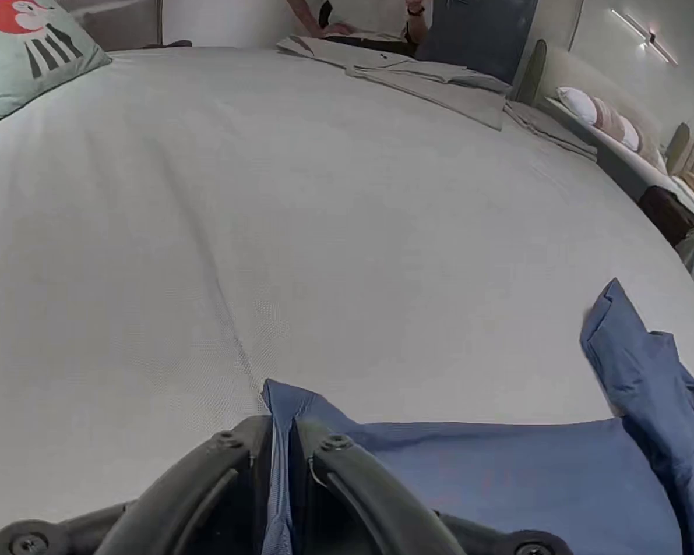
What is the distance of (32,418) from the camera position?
111mm

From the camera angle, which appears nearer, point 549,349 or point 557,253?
point 549,349

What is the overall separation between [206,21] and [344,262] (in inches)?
99.52

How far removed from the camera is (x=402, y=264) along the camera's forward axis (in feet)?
0.84

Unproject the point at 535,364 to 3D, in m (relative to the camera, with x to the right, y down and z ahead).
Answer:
(0.143, 0.063, 0.220)

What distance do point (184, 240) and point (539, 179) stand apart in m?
0.54

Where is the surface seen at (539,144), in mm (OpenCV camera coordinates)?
(462, -306, 668)

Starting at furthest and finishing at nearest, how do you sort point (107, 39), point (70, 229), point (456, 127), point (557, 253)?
1. point (107, 39)
2. point (456, 127)
3. point (557, 253)
4. point (70, 229)

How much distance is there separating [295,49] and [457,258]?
2.722 ft

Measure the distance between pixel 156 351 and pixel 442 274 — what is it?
214 mm

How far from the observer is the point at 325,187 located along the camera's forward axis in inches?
12.27

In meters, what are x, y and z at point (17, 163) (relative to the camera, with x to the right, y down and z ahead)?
(-0.399, -0.148, 0.252)

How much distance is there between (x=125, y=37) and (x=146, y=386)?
2.18m

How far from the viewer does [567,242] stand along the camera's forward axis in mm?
364

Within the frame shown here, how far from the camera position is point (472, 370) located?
205mm

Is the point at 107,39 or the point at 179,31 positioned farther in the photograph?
the point at 179,31

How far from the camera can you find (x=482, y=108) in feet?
2.33

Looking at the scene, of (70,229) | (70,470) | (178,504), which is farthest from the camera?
(70,229)

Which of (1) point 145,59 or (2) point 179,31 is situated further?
(2) point 179,31

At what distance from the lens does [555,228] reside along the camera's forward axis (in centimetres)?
37.9

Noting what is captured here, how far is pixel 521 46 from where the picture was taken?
208.2 cm

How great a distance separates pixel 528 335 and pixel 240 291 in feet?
0.71

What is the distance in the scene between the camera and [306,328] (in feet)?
0.65
